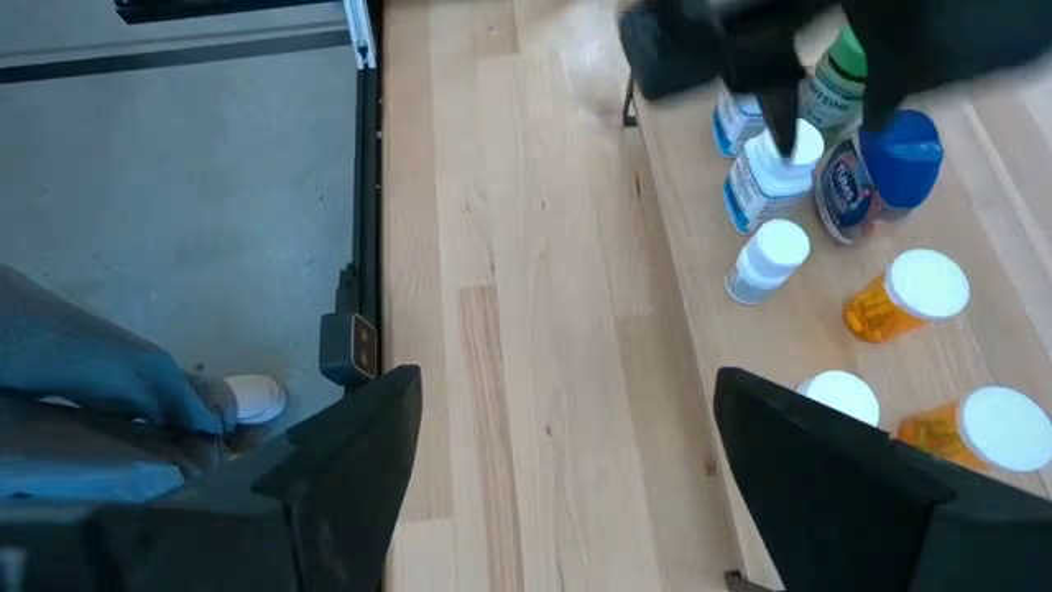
Question: The white-capped bottle near (776, 252) — how wide is it in reality?
Answer: 33 millimetres

Question: How far is the white cap near (1006, 426) from where the picture was taken?
Answer: 289 millimetres

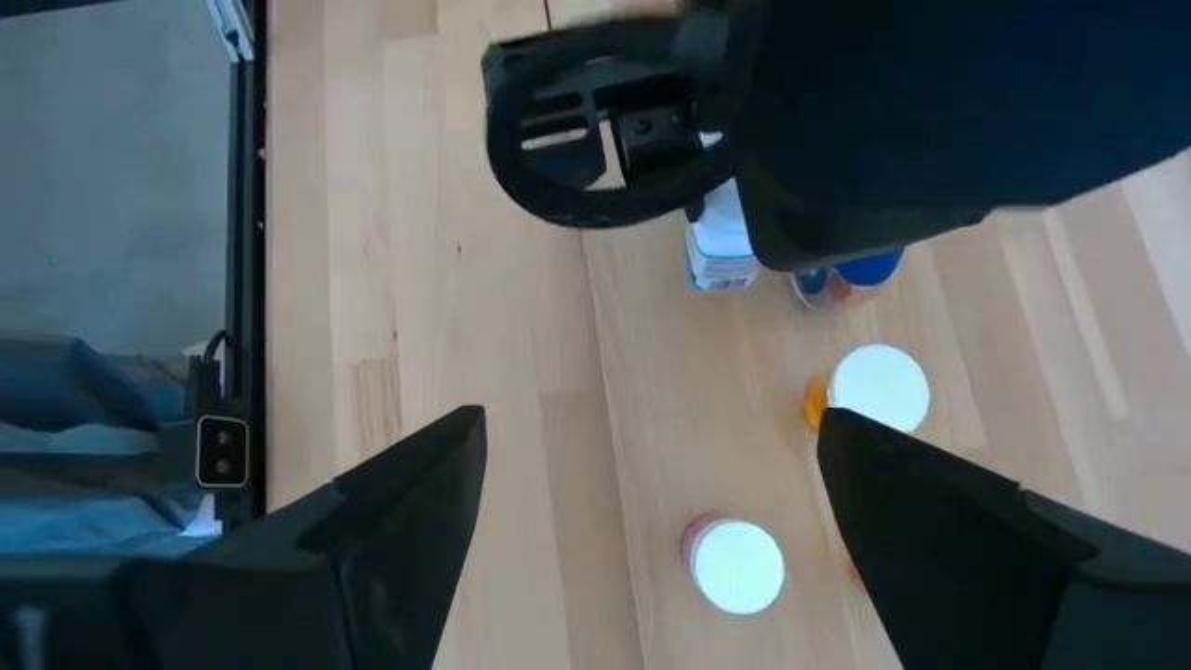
Question: The white cap near (737, 566) — how wide is it in reality?
Answer: 39 millimetres

Question: How far is the white cap near (737, 566) from where the picture was taken?
Answer: 262 millimetres

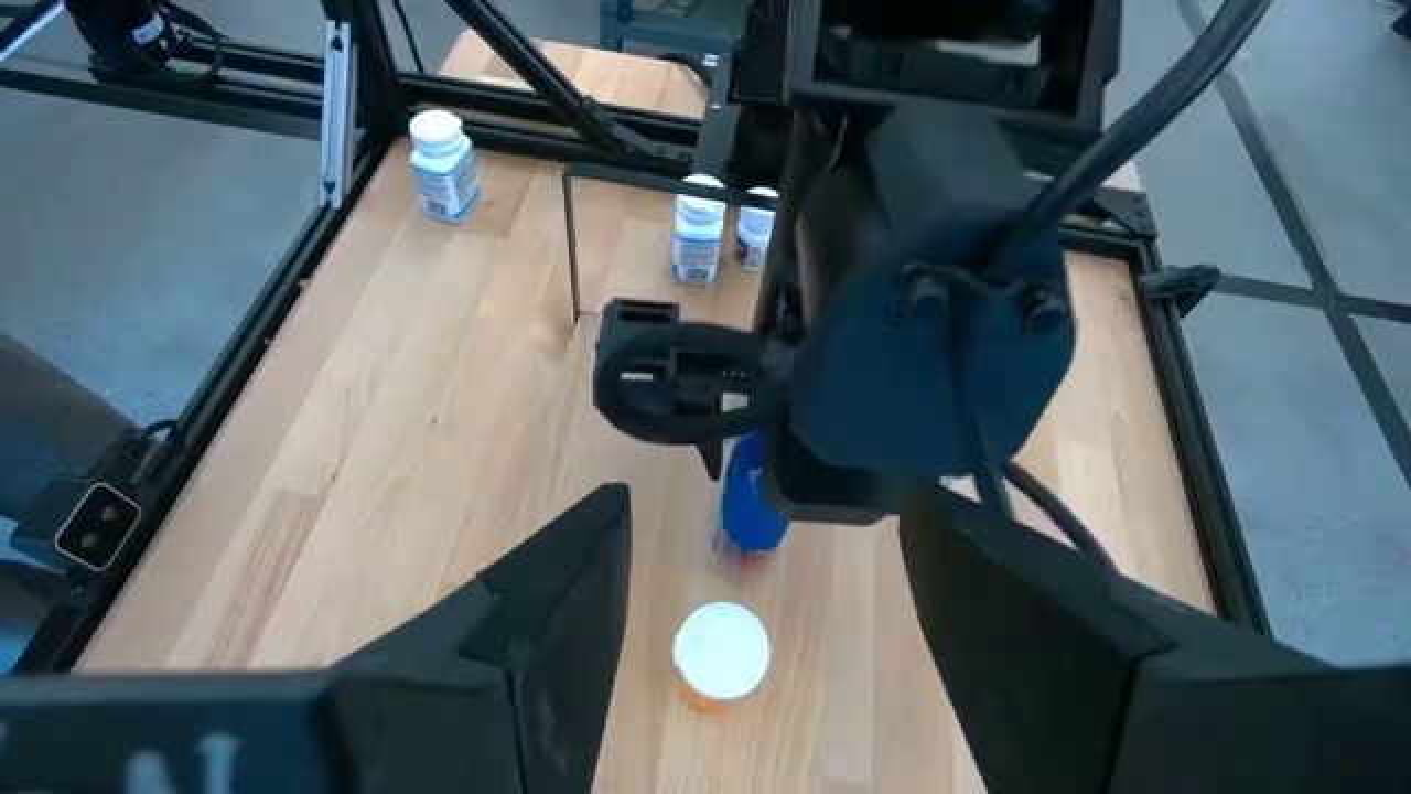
Question: How far is the white cap near (722, 640) from where the picture was taken?
Answer: 348 millimetres

